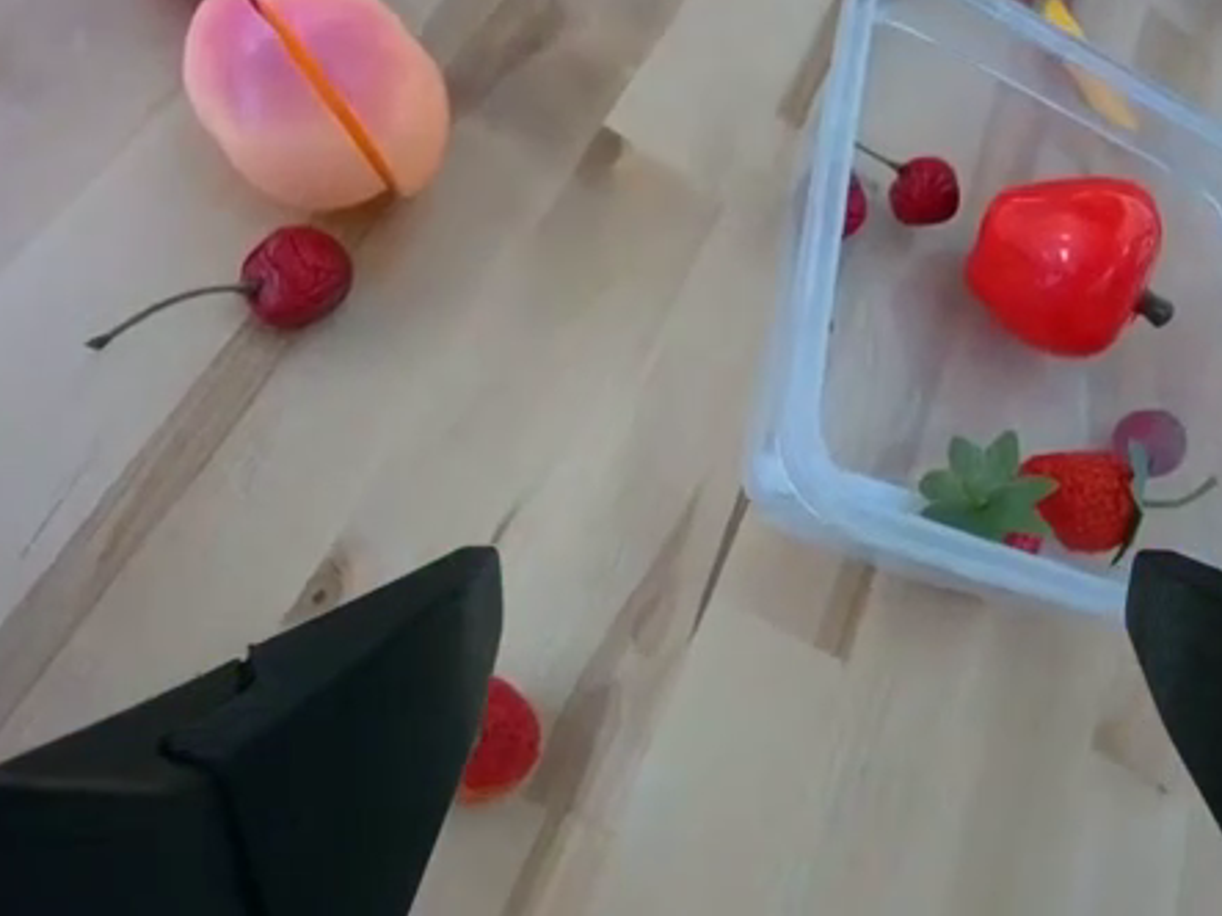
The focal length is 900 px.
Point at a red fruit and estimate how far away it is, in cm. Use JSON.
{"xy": [1063, 266], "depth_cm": 27.1}
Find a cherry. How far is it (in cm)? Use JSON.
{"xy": [922, 188], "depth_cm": 28.7}
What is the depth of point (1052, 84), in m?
0.27
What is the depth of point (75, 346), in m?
0.19
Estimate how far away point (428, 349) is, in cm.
22.5
